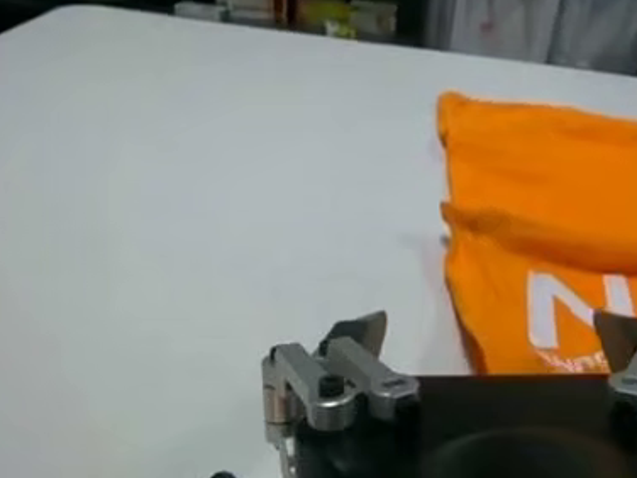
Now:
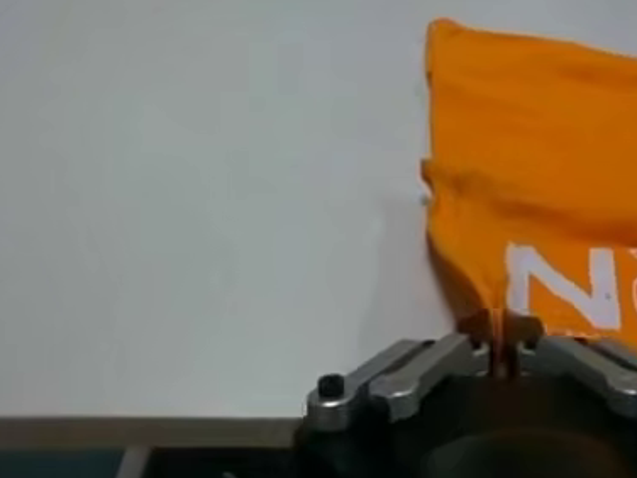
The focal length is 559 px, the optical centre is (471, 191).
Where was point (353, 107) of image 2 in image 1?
[354, 276]
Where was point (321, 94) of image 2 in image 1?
[313, 259]
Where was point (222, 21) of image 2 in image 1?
[199, 166]
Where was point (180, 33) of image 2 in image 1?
[144, 184]
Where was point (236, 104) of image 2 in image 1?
[201, 281]
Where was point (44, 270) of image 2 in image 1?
out of view
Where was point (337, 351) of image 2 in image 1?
out of view
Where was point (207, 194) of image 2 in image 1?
[140, 435]
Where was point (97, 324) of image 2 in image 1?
out of view
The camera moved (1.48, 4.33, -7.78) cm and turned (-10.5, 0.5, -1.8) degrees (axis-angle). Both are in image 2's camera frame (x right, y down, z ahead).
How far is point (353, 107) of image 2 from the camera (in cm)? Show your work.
In image 1: (354, 276)
Lens distortion: small
Corrected for the turn = (354, 276) rotated by (10.5, -0.5, 1.8) degrees = (349, 169)
Disparity in y = 169 - 107 = 62 px
Pixels from centre = 169 - 191 = -22 px
Depth = (focal length * move down - pixels from centre * move ahead) / disparity = (559 * 4.33 - (-22) * (-7.78)) / 62 = (2420.47 - 171.16) / 62 = 2249.31 / 62 = 36.3 cm
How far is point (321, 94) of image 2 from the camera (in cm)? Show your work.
In image 1: (313, 259)
Lens distortion: small
Corrected for the turn = (313, 259) rotated by (10.5, -0.5, 1.8) degrees = (308, 151)
Disparity in y = 151 - 94 = 57 px
Pixels from centre = 151 - 191 = -40 px
Depth = (focal length * move down - pixels from centre * move ahead) / disparity = (559 * 4.33 - (-40) * (-7.78)) / 57 = (2420.47 - 311.2) / 57 = 2109.27 / 57 = 37.0 cm
